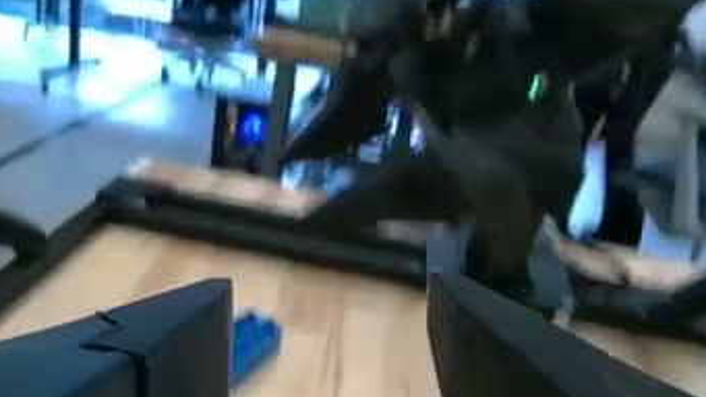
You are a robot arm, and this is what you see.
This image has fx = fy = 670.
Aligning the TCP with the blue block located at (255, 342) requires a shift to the left.
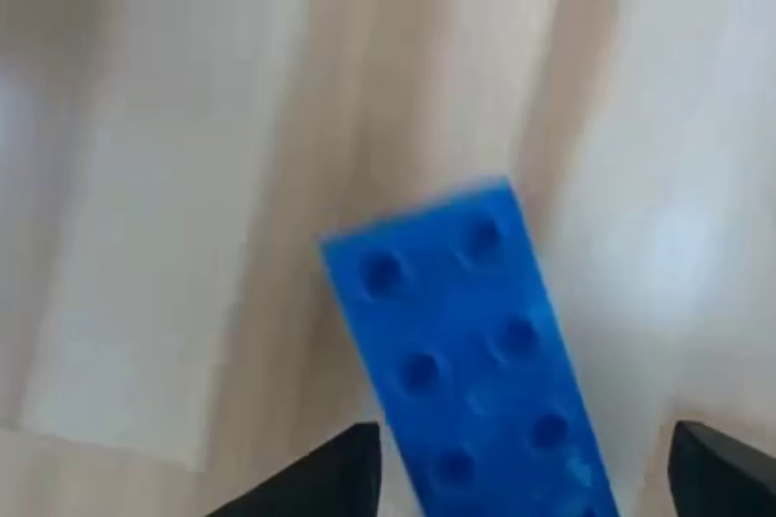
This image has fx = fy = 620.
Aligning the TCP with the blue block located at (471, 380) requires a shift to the left.
